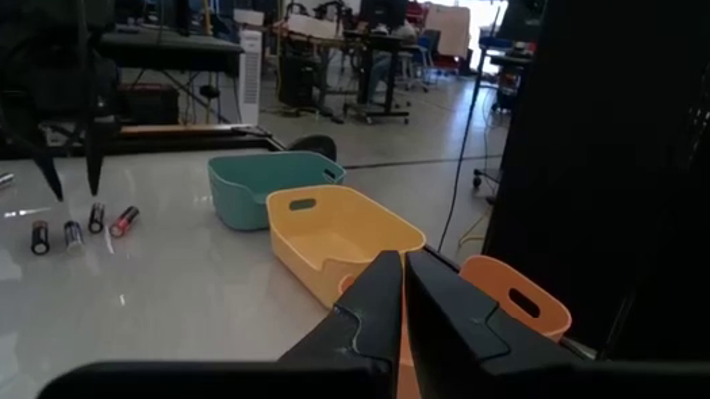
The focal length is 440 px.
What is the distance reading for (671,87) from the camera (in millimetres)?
1215

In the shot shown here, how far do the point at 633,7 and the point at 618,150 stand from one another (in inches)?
16.30

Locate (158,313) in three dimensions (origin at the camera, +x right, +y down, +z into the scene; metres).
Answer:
(-0.156, 0.090, 0.347)

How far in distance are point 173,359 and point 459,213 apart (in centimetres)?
269.0

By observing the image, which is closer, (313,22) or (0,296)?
(0,296)

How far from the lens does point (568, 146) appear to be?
1.419 metres

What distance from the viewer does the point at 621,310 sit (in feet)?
4.692

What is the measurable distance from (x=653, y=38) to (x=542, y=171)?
1.622 feet

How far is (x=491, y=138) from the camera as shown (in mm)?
4623

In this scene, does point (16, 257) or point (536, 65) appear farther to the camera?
point (536, 65)

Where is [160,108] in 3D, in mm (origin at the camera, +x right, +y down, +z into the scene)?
(-216, -100, 485)

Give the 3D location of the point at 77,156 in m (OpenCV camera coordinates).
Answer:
(-0.410, -0.064, 0.643)

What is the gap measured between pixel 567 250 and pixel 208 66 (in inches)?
50.50

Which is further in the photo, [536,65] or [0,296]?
[536,65]

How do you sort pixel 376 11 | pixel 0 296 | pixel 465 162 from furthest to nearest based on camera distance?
pixel 376 11, pixel 465 162, pixel 0 296

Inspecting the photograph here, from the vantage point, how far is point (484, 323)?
0.221ft

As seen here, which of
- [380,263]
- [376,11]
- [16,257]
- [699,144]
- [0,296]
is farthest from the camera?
[376,11]

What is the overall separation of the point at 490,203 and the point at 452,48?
2.868 metres

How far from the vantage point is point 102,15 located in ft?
1.246

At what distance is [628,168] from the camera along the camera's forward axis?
52.10 inches

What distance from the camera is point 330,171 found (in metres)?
0.574

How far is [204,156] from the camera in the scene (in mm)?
713

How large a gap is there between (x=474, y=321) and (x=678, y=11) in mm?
1505
